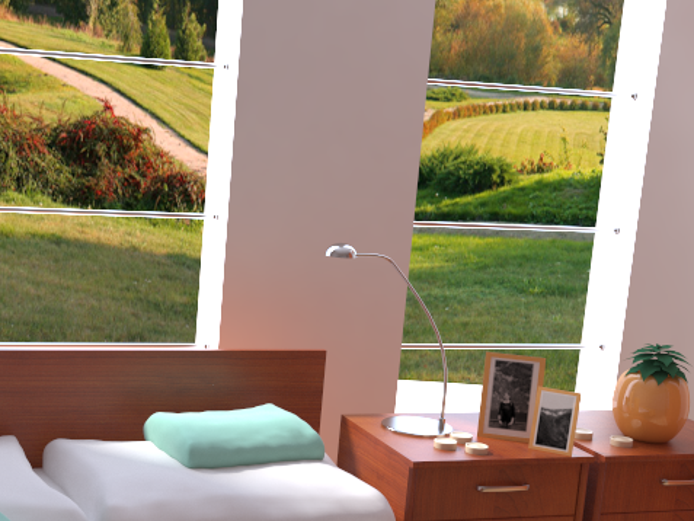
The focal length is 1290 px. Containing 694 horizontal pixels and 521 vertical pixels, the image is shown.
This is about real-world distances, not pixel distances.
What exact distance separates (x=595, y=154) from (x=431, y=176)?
0.68m

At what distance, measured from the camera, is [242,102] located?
125 inches

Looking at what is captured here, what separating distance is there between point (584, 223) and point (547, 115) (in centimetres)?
48

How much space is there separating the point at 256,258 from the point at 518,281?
252cm

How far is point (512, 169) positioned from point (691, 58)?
1.86 meters

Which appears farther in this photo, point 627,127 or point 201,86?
point 201,86

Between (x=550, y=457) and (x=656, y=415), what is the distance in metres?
0.31

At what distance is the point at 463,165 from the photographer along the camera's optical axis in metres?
5.49

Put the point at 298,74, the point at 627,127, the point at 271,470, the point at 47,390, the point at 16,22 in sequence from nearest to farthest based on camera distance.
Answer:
the point at 271,470, the point at 47,390, the point at 298,74, the point at 627,127, the point at 16,22

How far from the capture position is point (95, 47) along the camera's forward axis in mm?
5069

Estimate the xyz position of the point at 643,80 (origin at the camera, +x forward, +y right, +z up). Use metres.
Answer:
(3.68, 0.81, 0.49)

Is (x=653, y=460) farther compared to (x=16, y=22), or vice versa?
(x=16, y=22)

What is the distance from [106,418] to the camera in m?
2.89

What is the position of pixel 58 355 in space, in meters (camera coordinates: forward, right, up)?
(2.82, -0.64, -0.21)

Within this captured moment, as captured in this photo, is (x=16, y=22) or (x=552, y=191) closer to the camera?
(x=16, y=22)

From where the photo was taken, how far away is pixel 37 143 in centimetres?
504

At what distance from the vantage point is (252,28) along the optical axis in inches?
124

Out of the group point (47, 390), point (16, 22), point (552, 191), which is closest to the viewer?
point (47, 390)

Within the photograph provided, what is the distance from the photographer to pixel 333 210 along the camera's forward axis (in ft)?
10.9

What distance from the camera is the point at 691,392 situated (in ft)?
12.6

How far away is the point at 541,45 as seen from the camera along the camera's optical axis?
544cm

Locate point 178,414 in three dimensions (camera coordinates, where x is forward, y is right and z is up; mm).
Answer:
(2778, -367, -334)

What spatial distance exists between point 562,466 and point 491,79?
9.34 feet
